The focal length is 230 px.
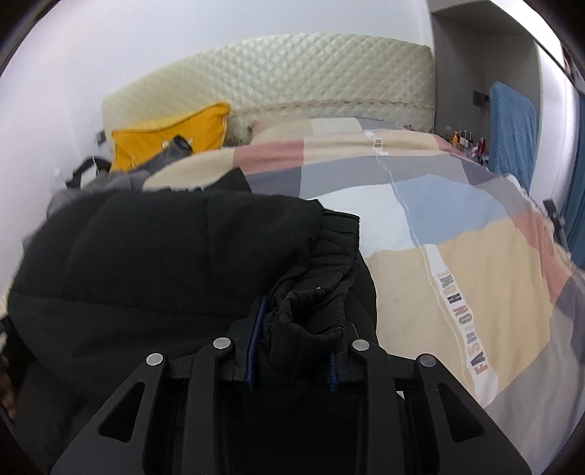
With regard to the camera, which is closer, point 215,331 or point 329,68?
point 215,331

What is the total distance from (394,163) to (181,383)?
554mm

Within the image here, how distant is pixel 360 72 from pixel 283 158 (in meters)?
0.637

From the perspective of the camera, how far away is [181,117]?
78.3cm

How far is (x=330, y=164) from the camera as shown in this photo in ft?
1.637

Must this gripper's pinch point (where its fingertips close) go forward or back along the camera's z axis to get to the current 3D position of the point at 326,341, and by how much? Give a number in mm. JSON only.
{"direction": "back", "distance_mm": 51}

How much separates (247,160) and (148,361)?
553 millimetres

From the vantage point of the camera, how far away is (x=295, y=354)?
0.081m

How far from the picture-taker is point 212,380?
5.6 cm

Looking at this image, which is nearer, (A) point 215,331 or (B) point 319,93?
(A) point 215,331

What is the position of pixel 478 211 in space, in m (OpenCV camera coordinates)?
(0.360, -0.061, 0.317)

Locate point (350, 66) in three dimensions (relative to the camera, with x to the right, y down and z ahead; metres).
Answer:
(0.256, -0.756, 0.717)

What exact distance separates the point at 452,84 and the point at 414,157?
2.623 ft

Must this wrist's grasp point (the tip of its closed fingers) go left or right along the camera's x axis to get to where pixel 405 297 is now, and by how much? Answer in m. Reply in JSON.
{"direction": "right", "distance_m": 0.128}

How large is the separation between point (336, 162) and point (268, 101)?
1.844 ft

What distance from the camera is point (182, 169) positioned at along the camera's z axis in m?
0.547

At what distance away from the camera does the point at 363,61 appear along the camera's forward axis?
69.6cm

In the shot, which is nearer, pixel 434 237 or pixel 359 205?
pixel 434 237

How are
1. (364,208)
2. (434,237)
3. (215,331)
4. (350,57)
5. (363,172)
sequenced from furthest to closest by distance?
(350,57)
(363,172)
(364,208)
(434,237)
(215,331)

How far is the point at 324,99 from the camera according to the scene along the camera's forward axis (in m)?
0.813

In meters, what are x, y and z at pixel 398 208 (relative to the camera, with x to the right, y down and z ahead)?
(0.180, -0.057, 0.341)

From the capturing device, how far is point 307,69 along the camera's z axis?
0.740m

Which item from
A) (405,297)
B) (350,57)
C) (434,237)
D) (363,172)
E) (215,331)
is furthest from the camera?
(350,57)

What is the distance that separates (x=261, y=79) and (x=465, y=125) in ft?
3.563

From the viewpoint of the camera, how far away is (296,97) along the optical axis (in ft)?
2.669

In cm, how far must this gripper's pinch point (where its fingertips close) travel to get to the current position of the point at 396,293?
15.9

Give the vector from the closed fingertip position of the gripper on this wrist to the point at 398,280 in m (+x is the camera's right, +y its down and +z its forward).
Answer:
(0.128, 0.009, 0.116)
